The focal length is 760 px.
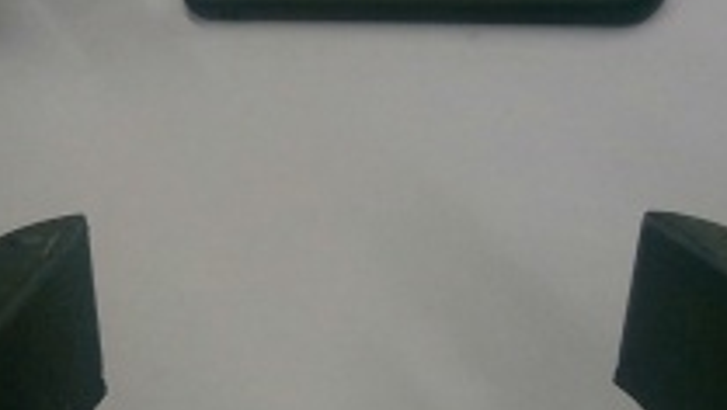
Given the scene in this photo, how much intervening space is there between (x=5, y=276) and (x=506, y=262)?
14.5 centimetres

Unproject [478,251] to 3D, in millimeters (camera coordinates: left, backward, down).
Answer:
(-31, -207, 13)

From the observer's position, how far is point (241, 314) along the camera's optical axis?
211 mm

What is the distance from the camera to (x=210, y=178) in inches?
9.48

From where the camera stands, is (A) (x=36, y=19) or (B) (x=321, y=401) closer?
(B) (x=321, y=401)

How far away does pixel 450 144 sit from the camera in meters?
0.23

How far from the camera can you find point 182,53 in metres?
0.28

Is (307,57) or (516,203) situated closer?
(516,203)

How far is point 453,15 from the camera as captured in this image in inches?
9.94

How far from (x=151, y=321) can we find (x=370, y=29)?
121 mm

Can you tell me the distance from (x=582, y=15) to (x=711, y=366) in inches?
6.74

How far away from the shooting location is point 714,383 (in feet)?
0.29

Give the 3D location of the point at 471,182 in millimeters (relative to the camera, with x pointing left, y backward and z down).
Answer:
(-30, -220, -6)

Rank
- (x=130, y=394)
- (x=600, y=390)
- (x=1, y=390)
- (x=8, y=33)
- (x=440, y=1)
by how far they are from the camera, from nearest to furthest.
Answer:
(x=1, y=390) → (x=600, y=390) → (x=130, y=394) → (x=440, y=1) → (x=8, y=33)

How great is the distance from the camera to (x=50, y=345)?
0.08 meters

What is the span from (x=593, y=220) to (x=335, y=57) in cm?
10.3

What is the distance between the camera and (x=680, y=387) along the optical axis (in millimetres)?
96

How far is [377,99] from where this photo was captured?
244mm

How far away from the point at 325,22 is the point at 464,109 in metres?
0.07

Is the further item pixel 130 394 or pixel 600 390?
pixel 130 394

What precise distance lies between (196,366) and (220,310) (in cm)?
1.8

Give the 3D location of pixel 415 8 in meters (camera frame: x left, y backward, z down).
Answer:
(-0.016, -0.254, -0.063)

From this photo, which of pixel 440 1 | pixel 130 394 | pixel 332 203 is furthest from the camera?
pixel 440 1
